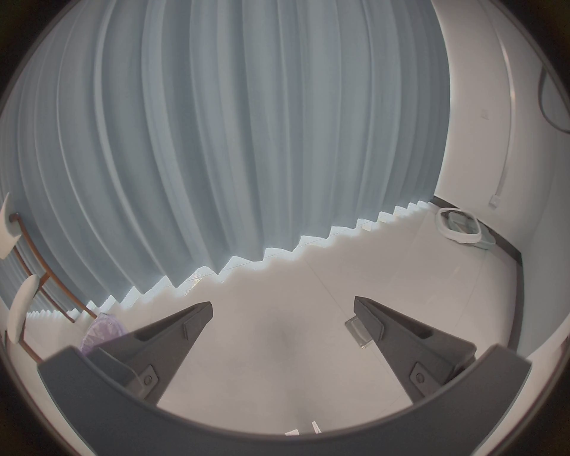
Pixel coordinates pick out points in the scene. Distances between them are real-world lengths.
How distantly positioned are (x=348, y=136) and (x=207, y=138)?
0.592 metres

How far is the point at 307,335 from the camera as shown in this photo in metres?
0.457

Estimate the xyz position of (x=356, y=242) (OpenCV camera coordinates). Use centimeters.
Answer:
(40.8, 8.5, 82.1)

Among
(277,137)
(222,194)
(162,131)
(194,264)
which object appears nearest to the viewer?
(162,131)

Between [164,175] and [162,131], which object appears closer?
[162,131]

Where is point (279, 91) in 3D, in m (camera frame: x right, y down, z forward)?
(-0.017, -0.463, 0.413)

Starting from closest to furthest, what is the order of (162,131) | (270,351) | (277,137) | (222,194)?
(162,131) → (270,351) → (277,137) → (222,194)

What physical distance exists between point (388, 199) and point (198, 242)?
115.7cm

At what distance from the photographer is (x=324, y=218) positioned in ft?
2.582

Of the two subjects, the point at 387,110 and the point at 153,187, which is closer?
the point at 153,187

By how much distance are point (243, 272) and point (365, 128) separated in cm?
91.0

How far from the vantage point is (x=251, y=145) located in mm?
505

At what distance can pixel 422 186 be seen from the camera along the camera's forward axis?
1010 mm

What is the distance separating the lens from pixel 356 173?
719 mm

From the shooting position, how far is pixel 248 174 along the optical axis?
1.676 ft

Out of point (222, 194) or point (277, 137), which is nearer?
point (277, 137)

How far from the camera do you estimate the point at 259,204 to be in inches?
24.72

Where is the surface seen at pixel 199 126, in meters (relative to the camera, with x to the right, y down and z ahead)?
(-0.284, -0.339, 0.417)

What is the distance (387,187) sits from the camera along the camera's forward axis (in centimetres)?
86.0

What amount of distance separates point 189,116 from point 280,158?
0.351 m

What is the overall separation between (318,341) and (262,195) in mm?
582

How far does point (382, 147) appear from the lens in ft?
2.215

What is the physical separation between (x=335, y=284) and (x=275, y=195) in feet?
1.500
